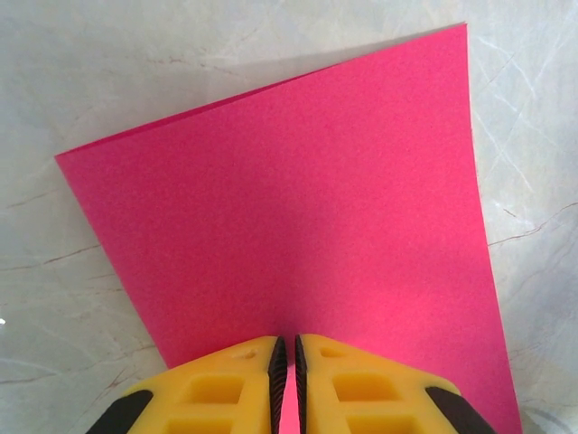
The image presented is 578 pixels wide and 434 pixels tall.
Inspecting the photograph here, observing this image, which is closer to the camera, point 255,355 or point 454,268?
point 255,355

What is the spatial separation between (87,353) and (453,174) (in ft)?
0.321

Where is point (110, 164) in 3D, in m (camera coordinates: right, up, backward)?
(-0.031, 0.010, -0.063)

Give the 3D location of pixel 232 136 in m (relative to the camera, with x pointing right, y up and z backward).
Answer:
(-0.010, 0.016, -0.070)

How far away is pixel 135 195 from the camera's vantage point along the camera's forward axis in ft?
0.217

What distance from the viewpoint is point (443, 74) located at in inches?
3.37

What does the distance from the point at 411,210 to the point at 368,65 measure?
0.124 feet

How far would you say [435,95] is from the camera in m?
0.086

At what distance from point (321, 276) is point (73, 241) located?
0.054m

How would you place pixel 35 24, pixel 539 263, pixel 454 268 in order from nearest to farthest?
pixel 35 24, pixel 454 268, pixel 539 263

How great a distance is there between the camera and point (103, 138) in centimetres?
6.3

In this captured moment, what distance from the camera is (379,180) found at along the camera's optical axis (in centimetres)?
8.6

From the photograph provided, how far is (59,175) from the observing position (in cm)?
6.2

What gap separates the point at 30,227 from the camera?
0.063m

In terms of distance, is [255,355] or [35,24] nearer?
[35,24]

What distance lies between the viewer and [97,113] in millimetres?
62
